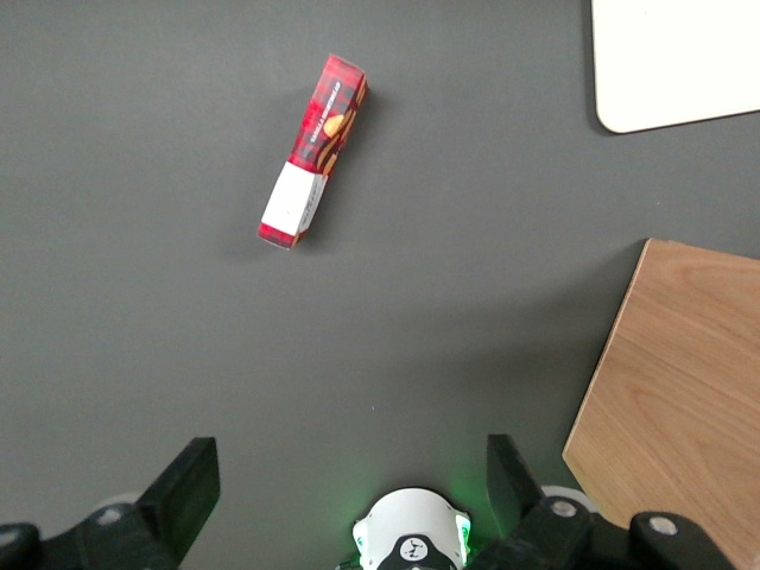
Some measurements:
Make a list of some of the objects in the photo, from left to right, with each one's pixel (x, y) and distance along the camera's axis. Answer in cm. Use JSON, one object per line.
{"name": "red snack box", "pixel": [330, 113], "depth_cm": 49.4}
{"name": "white board", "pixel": [658, 63], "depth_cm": 56.4}

